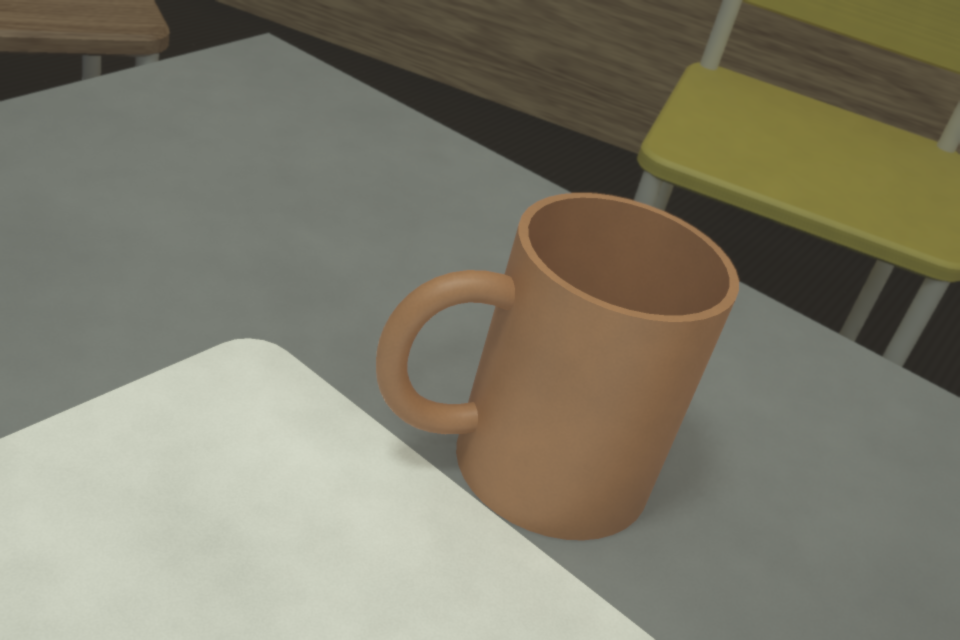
Compare the depth of point (226,114) and point (443,110). Which is farther?
It's point (443,110).
Tell me the distance between the mug located at (573,361) and point (226,114).
Looks like 0.293 m.
The mug located at (573,361) vs point (98,130): is the first one nearer the camera? Write 1 for yes and 0 for no.
1
Which object, point (502,238) or point (658,408), has more distance to the camera?
Point (502,238) lies farther out.
How far into the scene is point (528,409), counting from the camera?
The depth is 0.335 m.
